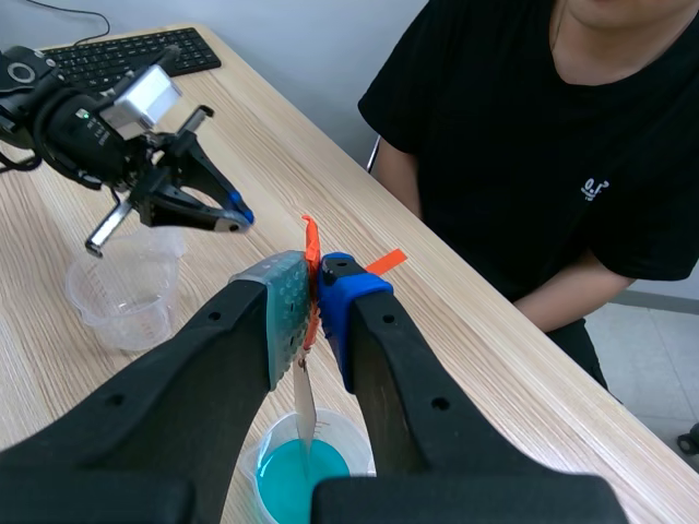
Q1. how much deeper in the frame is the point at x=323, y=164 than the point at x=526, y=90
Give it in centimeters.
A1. 13.2cm

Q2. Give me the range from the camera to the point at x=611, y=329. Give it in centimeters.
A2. 144.1cm

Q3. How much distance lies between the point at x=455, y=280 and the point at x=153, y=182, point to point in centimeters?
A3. 37.5cm

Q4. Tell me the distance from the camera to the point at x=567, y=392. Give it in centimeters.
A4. 48.6cm

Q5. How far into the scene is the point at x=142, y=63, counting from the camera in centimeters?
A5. 70.4cm

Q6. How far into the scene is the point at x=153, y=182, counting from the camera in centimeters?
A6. 33.5cm

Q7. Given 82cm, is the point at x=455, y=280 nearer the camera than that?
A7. Yep

